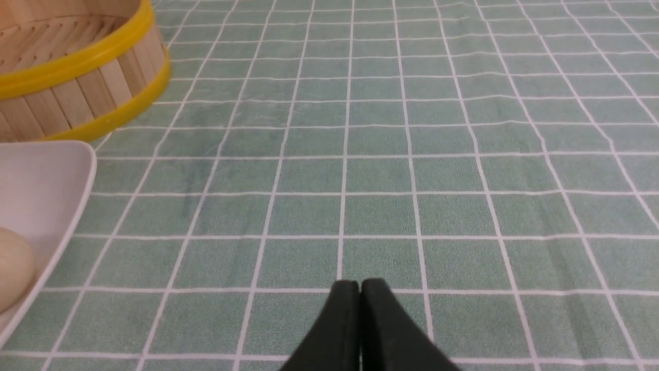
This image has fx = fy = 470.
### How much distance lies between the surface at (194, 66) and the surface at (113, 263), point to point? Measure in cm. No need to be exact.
They're about 25 centimeters apart.

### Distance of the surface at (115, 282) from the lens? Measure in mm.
I'd estimate 270 millimeters.

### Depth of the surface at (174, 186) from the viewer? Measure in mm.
I'd estimate 330 millimeters.

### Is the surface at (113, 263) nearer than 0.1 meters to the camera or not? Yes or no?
no

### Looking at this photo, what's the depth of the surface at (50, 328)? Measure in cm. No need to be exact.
I'd say 25 centimeters.

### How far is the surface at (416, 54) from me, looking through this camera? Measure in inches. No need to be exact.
The depth is 18 inches.

